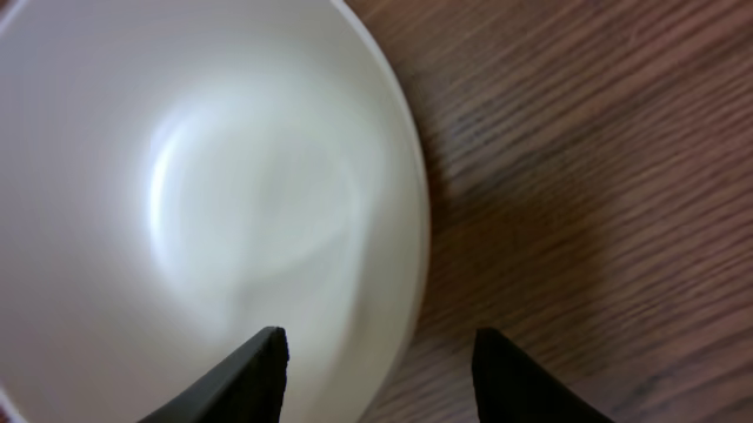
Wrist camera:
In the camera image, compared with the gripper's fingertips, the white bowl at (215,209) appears higher.
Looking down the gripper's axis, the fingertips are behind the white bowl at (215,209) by 85 mm.
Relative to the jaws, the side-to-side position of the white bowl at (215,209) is 72 mm left.
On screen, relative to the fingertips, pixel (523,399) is lower.
